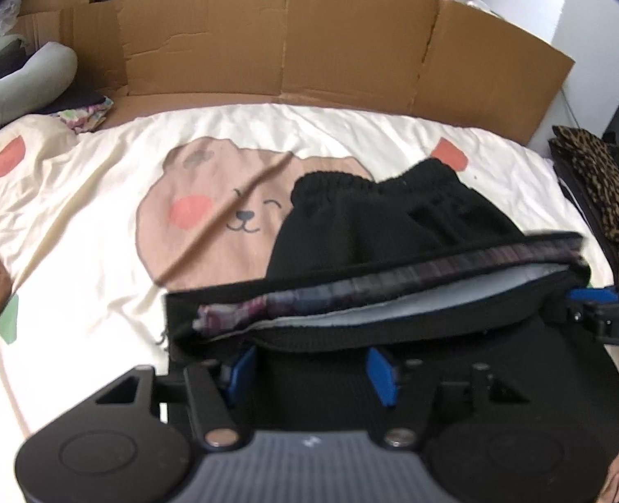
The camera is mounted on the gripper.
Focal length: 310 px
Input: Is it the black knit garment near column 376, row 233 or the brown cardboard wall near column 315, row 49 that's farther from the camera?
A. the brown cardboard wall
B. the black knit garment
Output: A.
